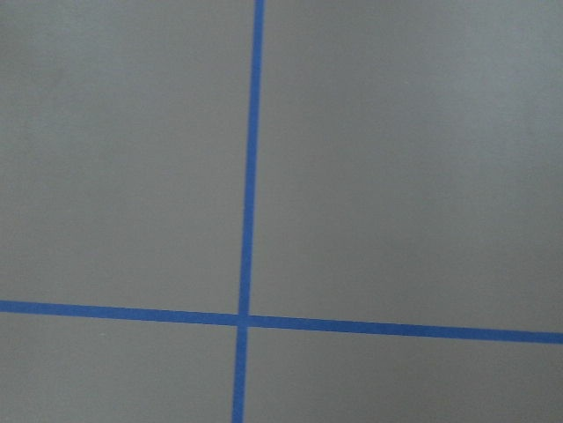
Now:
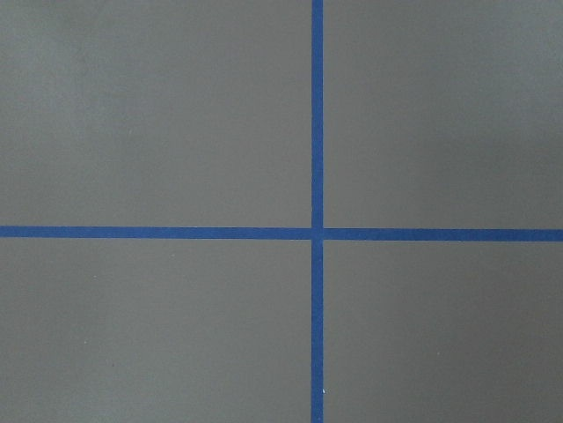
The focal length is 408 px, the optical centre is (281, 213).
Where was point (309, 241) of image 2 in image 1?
[234, 327]
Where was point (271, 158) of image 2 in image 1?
[205, 245]
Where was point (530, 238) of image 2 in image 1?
[435, 334]
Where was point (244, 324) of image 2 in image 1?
[166, 407]
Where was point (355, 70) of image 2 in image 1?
[288, 170]
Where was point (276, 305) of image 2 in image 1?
[199, 389]
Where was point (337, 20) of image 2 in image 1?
[274, 123]
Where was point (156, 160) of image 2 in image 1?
[94, 241]
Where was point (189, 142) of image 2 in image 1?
[128, 225]
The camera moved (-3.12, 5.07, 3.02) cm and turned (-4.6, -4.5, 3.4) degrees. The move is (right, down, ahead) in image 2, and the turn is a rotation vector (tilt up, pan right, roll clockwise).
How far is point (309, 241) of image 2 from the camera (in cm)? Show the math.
In image 1: (234, 327)
Lens distortion: small
Without the rotation = (234, 327) rotated by (4.6, 4.5, -3.4) degrees = (273, 293)
Parallax in y = 293 - 241 = 52 px
Pixels from centre = 293 - 213 = 80 px
Depth = (focal length × move down - pixels from centre × move ahead) / parallax = (408 × 5.07 - 80 × 3.02) / 52 = (2068.56 - 241.6) / 52 = 1826.96 / 52 = 35.1 cm
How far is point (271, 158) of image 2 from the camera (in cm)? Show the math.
In image 1: (205, 245)
Lens distortion: small
Without the rotation = (205, 245) rotated by (4.6, 4.5, -3.4) degrees = (239, 215)
Parallax in y = 215 - 158 = 57 px
Pixels from centre = 215 - 213 = 2 px
Depth = (focal length × move down - pixels from centre × move ahead) / parallax = (408 × 5.07 - 2 × 3.02) / 57 = (2068.56 - 6.04) / 57 = 2062.52 / 57 = 36.2 cm
